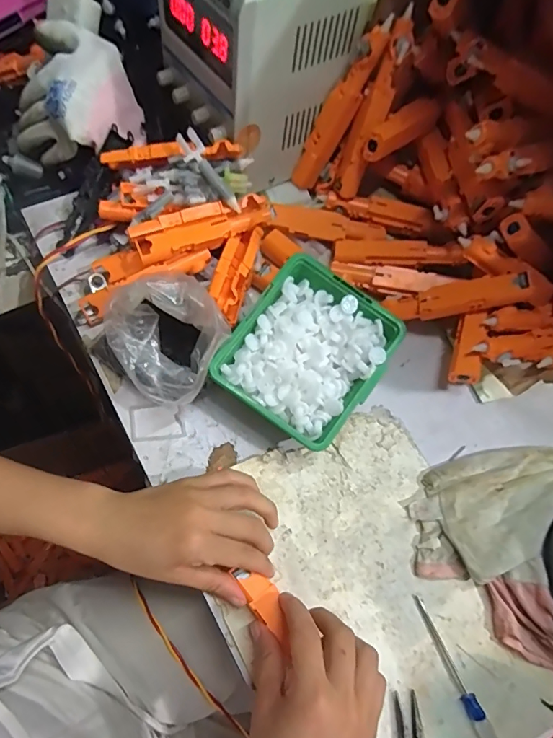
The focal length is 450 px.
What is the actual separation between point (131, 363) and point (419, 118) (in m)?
0.318

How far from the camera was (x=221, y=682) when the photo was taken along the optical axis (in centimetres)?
35.7

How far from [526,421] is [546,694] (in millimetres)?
217

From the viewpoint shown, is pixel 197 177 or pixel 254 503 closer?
pixel 254 503

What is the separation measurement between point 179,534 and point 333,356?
7.21 inches

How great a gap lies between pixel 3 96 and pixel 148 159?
0.773 ft

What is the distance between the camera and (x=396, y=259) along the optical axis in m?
0.448

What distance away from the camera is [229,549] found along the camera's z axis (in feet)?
0.928

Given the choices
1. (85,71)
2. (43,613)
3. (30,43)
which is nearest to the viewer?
(43,613)

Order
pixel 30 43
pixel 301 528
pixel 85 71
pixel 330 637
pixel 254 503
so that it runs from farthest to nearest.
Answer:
pixel 30 43, pixel 85 71, pixel 301 528, pixel 254 503, pixel 330 637

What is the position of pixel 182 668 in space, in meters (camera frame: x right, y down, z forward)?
(-0.086, 0.274, 0.355)

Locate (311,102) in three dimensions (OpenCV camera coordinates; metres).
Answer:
(0.022, -0.214, 0.433)

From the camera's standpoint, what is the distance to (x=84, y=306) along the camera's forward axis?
388 mm

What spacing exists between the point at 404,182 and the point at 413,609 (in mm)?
381

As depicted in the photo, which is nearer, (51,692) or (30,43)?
(51,692)

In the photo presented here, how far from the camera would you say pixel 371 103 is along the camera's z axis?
1.403 feet

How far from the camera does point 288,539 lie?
13.33 inches

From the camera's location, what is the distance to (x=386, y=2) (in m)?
0.396

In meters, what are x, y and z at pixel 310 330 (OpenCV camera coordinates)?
(0.023, -0.024, 0.373)

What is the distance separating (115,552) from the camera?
0.282 metres

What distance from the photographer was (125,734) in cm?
30.5

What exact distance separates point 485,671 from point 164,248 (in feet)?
1.364

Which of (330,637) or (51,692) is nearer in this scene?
(330,637)
